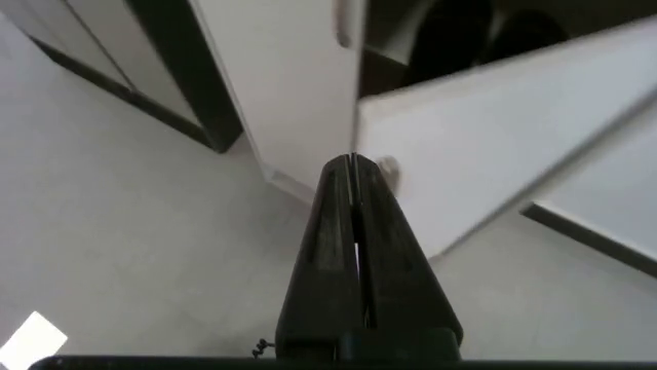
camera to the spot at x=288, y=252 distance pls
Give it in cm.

94.2cm

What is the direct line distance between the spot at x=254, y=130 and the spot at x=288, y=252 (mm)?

358mm

